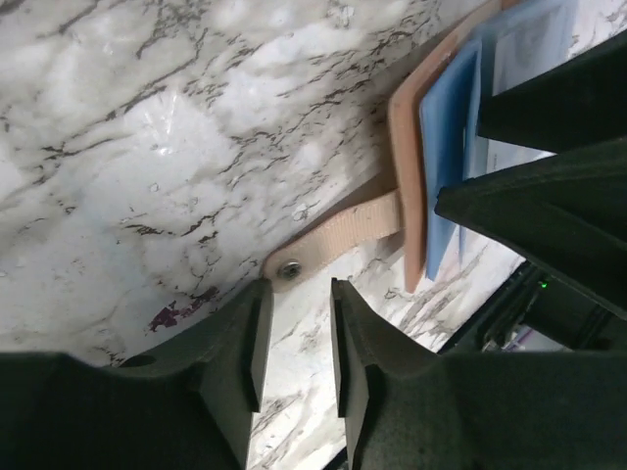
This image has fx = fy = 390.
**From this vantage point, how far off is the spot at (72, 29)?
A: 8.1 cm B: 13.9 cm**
A

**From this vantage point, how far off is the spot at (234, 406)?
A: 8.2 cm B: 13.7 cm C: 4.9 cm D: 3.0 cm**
A

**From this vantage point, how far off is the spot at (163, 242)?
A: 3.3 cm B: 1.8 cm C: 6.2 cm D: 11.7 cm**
D

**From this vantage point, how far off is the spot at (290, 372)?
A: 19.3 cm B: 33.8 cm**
A

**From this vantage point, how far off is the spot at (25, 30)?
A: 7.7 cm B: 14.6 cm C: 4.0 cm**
A

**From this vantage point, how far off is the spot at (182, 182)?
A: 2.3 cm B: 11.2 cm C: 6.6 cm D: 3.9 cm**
B

